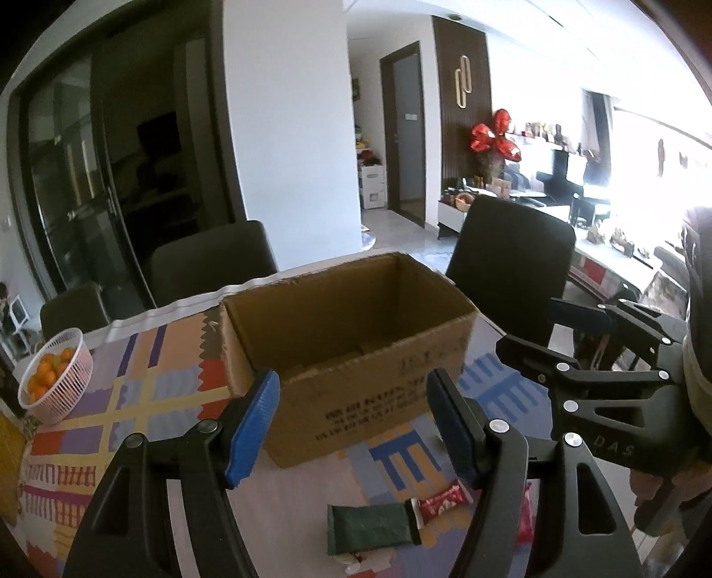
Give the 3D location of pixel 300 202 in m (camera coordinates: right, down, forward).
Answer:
(-0.264, -0.500, 1.293)

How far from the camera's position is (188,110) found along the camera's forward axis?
0.993 meters

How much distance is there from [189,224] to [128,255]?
1.368 feet

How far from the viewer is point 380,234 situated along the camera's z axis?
276.1 cm

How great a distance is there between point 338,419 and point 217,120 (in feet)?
4.260

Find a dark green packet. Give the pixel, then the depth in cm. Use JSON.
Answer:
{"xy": [371, 529], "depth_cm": 17.9}

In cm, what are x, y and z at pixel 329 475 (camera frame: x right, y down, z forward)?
(-2.5, 18.8, 25.5)

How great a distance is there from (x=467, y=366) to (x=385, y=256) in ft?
0.649

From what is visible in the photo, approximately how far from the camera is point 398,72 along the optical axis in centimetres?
239.3

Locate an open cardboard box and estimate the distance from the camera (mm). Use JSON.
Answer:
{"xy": [369, 391], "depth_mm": 227}

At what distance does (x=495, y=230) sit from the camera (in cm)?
70.6

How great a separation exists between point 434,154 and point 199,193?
2.040 m

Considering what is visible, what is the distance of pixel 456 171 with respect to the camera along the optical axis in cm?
226.1

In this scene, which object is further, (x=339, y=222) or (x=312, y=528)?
(x=339, y=222)

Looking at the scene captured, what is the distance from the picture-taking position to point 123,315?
1.314 metres

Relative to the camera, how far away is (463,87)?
1722 millimetres

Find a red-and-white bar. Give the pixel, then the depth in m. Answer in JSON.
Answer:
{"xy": [440, 500], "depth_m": 0.205}

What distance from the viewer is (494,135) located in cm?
201.7

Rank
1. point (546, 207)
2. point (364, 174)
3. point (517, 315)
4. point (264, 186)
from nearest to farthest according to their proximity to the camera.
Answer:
point (517, 315) → point (264, 186) → point (546, 207) → point (364, 174)

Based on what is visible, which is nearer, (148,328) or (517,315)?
(148,328)
